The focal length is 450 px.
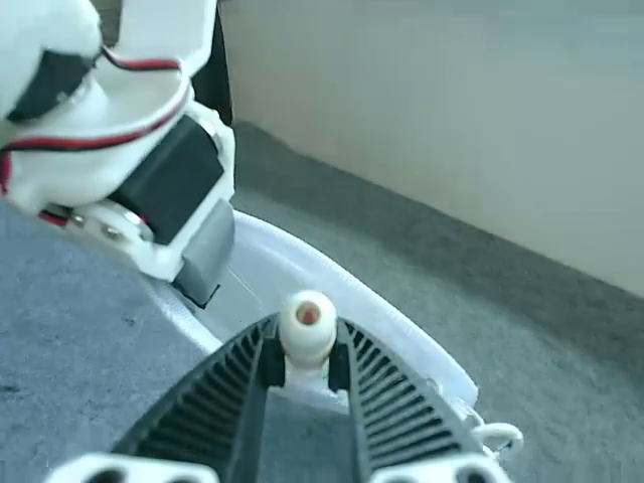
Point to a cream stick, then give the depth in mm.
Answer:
(307,326), 117 mm

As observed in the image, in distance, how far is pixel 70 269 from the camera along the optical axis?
1.418 ft

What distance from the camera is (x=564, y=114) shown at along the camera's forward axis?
15.79 inches

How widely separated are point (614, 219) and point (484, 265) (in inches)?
4.65

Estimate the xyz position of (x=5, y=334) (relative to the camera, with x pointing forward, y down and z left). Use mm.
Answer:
(364, 74, 263)

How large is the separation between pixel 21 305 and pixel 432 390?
41.4 cm

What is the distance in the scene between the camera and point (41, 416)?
0.307 metres

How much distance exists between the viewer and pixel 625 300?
1.356ft

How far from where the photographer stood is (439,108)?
0.484 m

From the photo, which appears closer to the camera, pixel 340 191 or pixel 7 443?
pixel 7 443

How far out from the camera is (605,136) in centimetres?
38.6

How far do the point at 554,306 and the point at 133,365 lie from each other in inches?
13.98

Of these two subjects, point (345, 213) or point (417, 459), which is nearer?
point (417, 459)

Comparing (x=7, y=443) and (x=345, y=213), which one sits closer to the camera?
(x=7, y=443)

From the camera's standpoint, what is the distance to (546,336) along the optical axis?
37.5cm

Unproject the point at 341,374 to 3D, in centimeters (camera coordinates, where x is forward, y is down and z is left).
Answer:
(11.7, 3.4, -0.2)

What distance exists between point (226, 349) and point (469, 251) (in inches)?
15.61

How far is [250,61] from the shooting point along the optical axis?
66.7cm
